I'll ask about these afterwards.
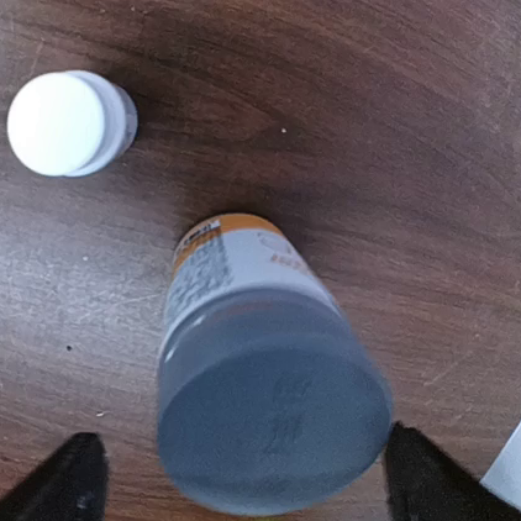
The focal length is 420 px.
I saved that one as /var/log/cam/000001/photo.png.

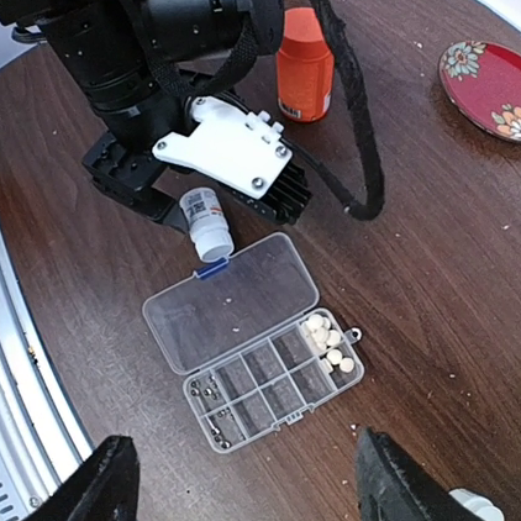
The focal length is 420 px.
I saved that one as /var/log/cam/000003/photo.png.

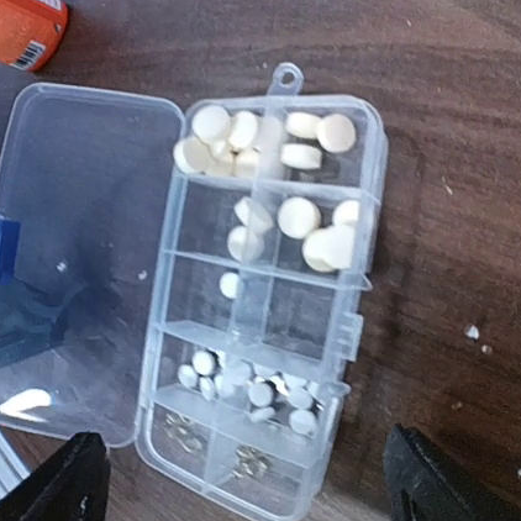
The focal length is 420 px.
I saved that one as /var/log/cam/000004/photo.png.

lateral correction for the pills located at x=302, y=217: right
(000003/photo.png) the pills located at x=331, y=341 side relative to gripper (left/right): right
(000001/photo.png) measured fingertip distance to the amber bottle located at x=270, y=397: 3.3 cm
